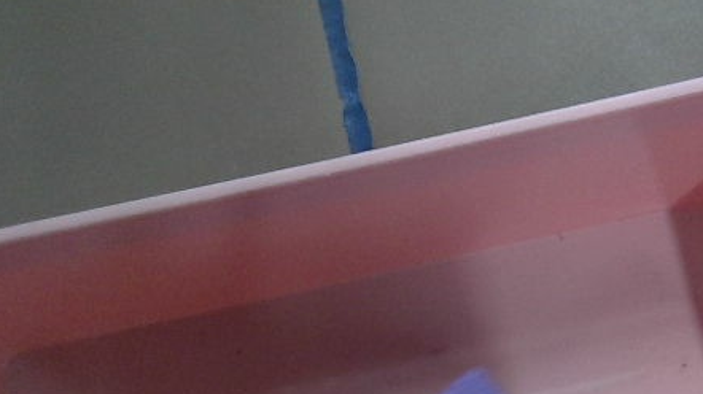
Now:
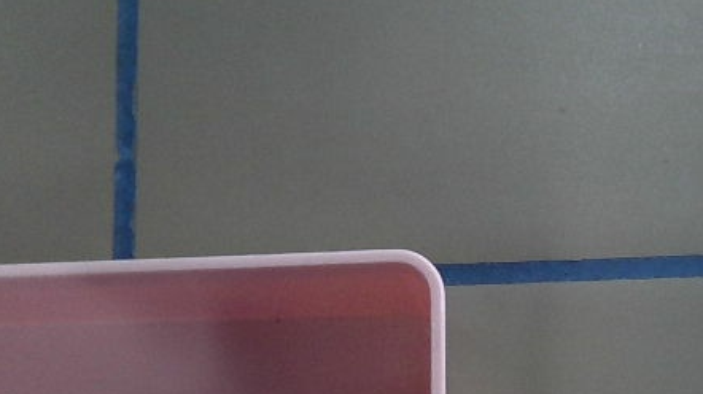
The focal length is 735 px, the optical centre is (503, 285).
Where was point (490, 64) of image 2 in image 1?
out of view
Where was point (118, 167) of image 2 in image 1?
[346, 113]
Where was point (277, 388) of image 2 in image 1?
[580, 308]
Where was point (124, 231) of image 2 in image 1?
hidden
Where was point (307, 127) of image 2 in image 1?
[541, 35]
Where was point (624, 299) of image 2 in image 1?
out of view
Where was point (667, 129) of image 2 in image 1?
out of view
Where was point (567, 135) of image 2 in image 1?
out of view
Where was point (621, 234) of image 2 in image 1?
out of view
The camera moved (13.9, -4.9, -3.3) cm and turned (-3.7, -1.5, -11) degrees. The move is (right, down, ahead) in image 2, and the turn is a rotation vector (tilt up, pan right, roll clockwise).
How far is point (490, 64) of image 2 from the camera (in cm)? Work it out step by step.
Same point in image 1: out of view, so can't triangulate
Depth by eye ≈ 34.6 cm
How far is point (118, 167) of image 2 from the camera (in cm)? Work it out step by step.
Same point in image 1: (346, 113)
Lens distortion: small
With the camera's turn undone = (346, 113) rotated by (3.7, 1.5, 11) degrees = (404, 38)
Parallax in x = 404 − 118 = 286 px
Pixels from centre = 404 − 503 = -99 px
Depth = (focal length × move right − pixels from centre × move ahead) / parallax = (735 × 13.9 − (-99) × (-3.3)) / 286 = (10216.5 − 326.7) / 286 = 9889.8 / 286 = 34.6 cm
